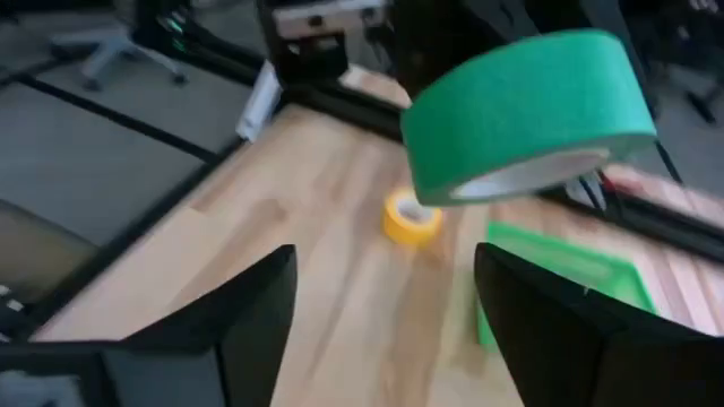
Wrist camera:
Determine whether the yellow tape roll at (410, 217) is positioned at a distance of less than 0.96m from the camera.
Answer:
Yes
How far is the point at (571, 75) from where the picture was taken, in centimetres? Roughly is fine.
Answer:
About 9cm
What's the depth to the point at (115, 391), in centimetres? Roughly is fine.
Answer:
About 4cm
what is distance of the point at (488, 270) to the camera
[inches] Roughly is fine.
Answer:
About 4in
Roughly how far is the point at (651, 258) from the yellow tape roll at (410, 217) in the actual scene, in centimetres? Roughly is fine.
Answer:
About 32cm
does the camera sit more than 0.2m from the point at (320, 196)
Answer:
Yes
